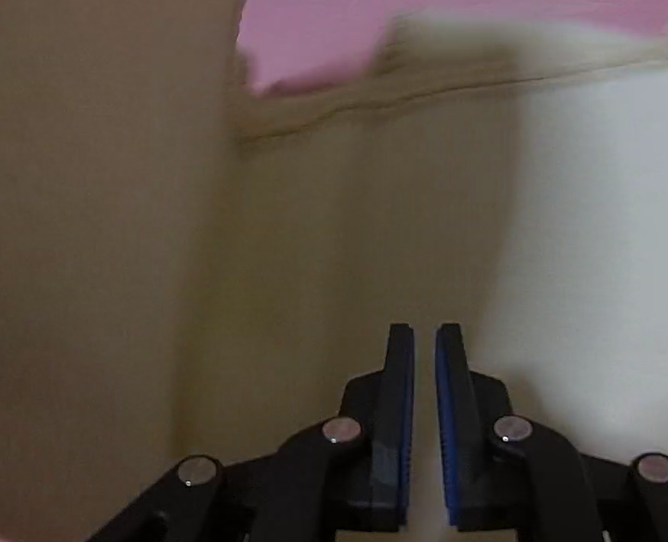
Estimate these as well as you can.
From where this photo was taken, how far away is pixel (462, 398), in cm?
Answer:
It's roughly 8.8cm from the lens.
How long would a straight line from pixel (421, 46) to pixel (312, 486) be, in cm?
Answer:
They're about 26.7cm apart.
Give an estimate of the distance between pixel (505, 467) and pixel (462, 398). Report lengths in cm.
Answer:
roughly 1.9cm
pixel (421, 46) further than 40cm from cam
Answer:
Nope
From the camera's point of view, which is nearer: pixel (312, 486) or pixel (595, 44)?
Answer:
Pixel (312, 486) is closer to the camera.
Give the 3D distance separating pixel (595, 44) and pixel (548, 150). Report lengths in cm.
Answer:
About 8.2cm apart.
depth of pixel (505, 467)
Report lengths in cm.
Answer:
About 7.1cm.
